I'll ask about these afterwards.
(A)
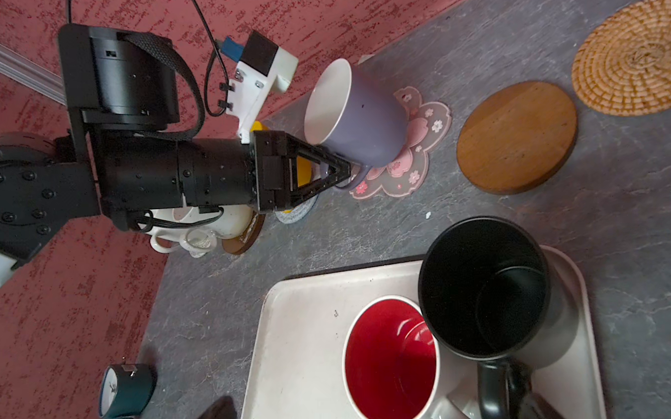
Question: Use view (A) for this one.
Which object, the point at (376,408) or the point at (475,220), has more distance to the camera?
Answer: point at (376,408)

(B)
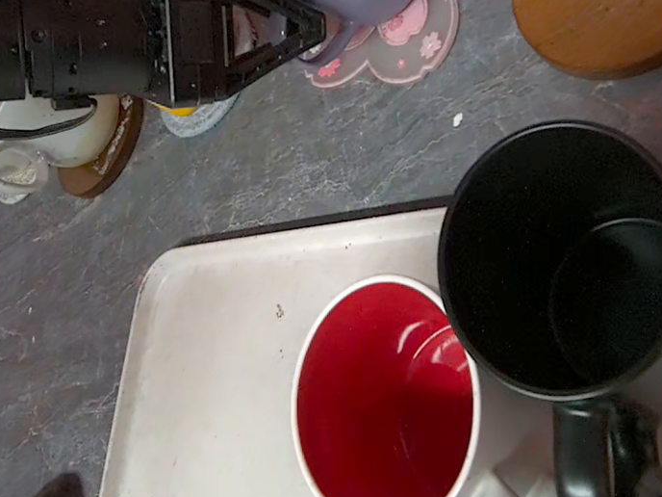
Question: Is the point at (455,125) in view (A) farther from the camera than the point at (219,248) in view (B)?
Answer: No.

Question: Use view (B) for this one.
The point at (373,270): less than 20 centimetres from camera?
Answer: No.

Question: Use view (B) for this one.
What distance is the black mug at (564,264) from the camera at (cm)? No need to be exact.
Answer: 29

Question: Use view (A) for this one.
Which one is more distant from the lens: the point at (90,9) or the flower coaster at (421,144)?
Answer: point at (90,9)

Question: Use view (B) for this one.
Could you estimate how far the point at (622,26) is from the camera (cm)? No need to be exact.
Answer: 29

